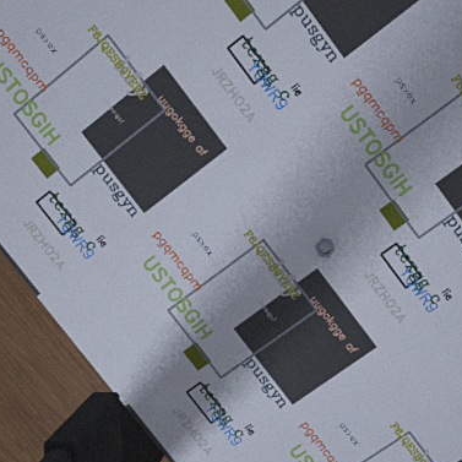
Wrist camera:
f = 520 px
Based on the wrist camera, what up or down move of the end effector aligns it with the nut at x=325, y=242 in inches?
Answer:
0.3 up
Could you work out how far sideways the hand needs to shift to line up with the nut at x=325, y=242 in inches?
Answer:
0.3 to the right
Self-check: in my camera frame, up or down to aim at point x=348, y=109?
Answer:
up
